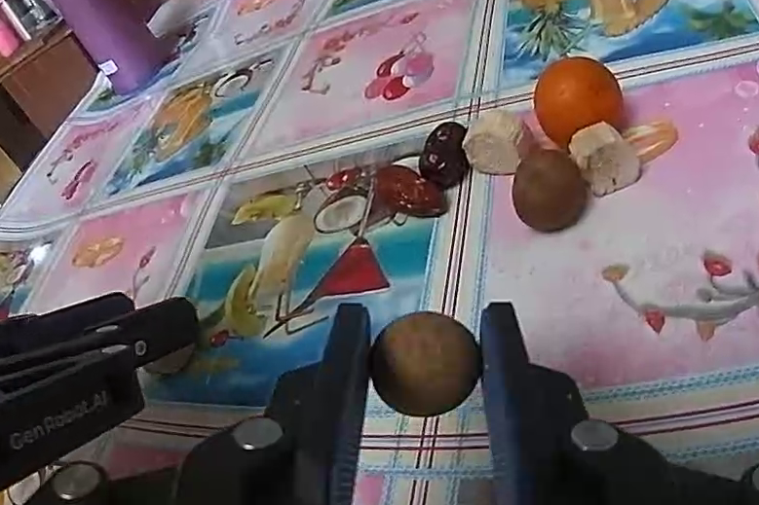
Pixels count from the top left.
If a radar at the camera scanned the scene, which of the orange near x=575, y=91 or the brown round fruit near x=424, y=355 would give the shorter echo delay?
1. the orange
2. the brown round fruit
2
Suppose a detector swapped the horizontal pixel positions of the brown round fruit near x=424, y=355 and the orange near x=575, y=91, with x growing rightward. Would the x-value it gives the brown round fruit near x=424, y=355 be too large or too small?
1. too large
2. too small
1
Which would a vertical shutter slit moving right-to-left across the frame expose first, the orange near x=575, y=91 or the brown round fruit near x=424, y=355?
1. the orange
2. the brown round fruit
1
